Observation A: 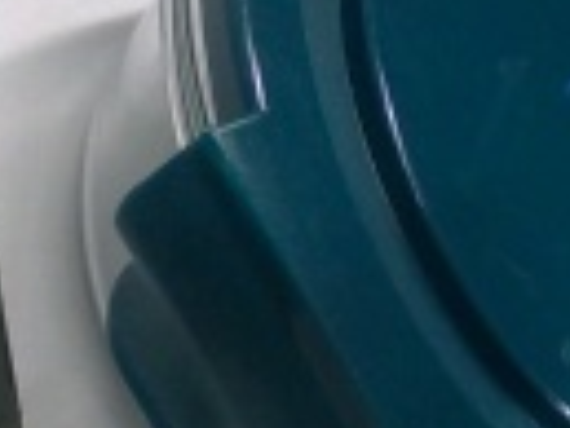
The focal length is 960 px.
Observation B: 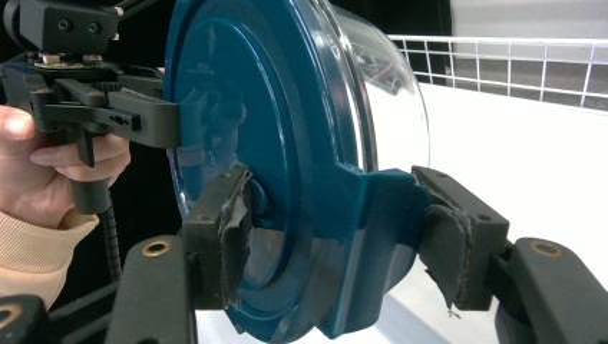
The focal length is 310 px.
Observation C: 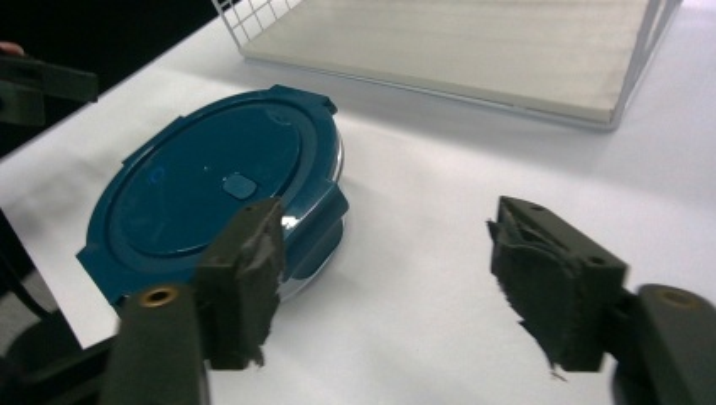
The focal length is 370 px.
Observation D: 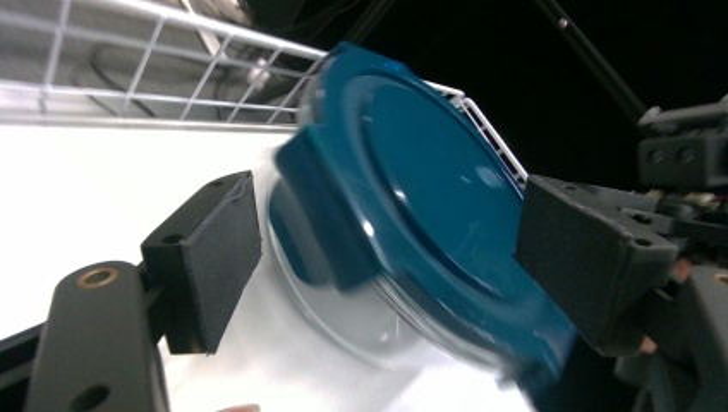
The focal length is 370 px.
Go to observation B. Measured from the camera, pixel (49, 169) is nine inches away.
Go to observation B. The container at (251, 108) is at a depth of four inches.
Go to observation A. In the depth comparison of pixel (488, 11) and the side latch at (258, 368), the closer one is the side latch at (258, 368).
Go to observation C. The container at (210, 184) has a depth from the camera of eight inches.
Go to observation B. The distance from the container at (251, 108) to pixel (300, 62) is one inch.
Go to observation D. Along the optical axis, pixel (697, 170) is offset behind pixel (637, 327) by five inches.
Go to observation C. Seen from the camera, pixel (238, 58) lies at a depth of eighteen inches.
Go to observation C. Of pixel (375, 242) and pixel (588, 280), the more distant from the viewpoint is pixel (375, 242).
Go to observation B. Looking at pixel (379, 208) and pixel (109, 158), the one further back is pixel (109, 158).
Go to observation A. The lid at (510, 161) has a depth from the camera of five inches.
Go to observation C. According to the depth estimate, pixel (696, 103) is nine inches from the camera.
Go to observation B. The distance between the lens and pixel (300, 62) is three inches.
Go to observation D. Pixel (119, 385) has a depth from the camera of two inches.
